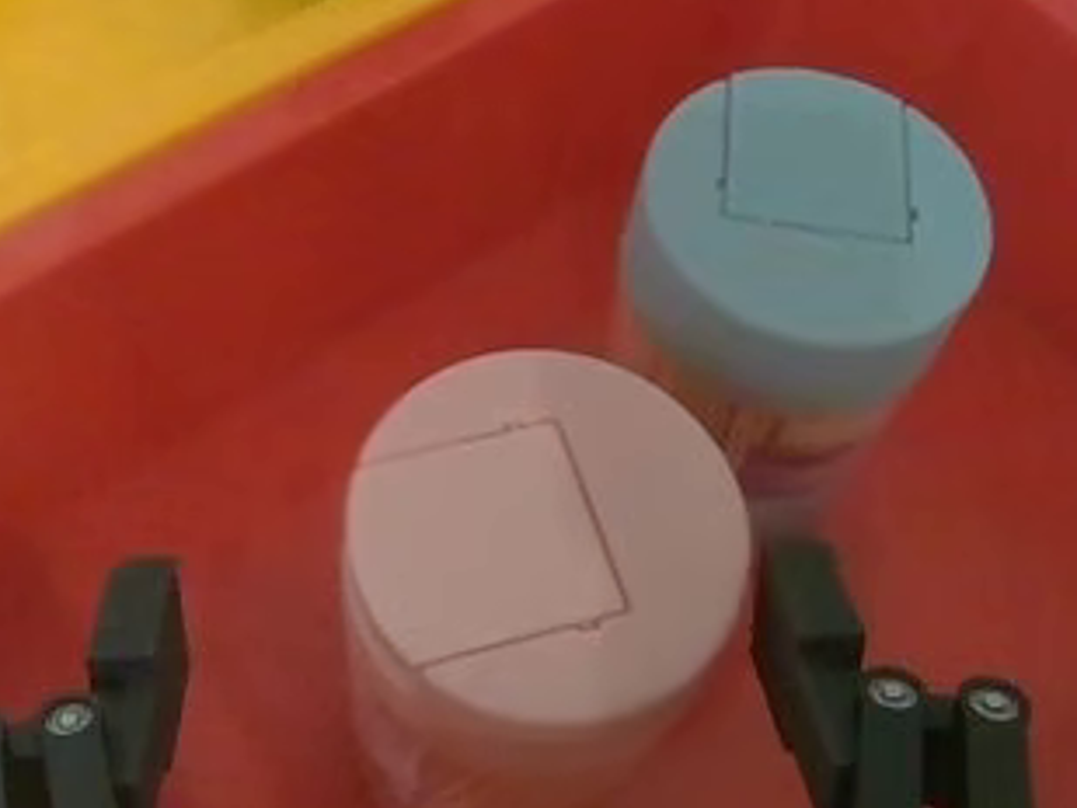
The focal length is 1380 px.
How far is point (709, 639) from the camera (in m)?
0.17
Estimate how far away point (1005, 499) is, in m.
0.26
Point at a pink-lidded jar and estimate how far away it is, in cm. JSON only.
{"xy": [548, 534], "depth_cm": 17.2}
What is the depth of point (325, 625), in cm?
24.3
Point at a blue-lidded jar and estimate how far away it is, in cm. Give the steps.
Pixel: (810, 221)
Edges: (643, 180), (917, 378)
Size in pixels = √((917 - 643)² + (378 - 180)²) = 338 px
Real size ≈ 4.7 cm
Depth = focal length · real size / size in pixels = 1380 · 4.7 / 338 = 19.2 cm
